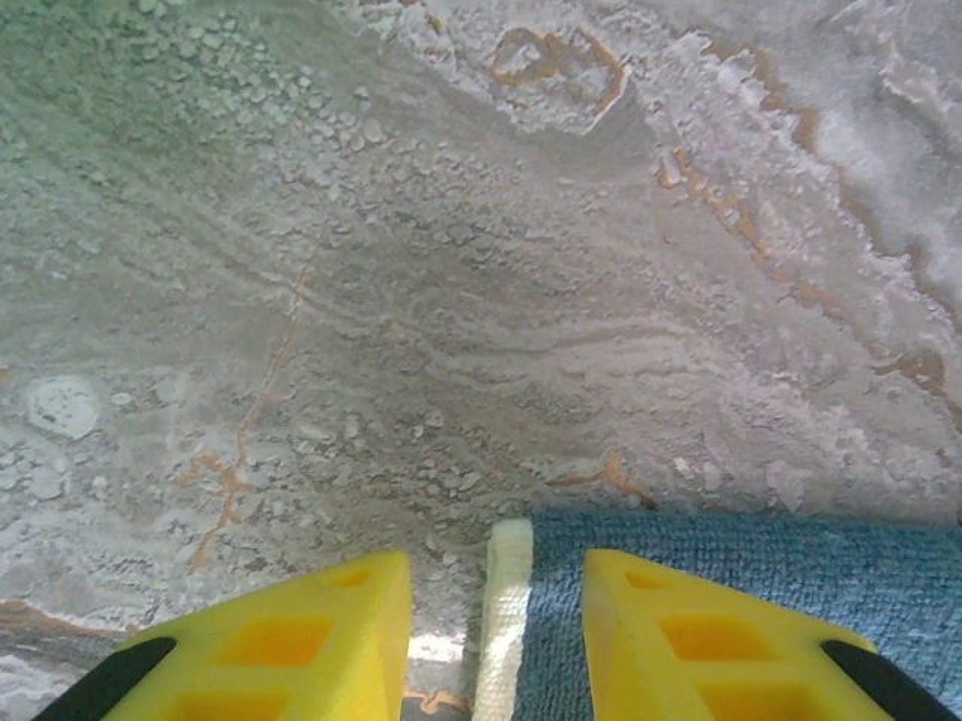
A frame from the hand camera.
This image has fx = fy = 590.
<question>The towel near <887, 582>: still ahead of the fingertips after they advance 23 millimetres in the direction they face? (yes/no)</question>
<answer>No.</answer>
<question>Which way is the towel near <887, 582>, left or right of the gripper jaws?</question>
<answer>Right.</answer>
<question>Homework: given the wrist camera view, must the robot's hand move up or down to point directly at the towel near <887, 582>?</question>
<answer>Down.</answer>
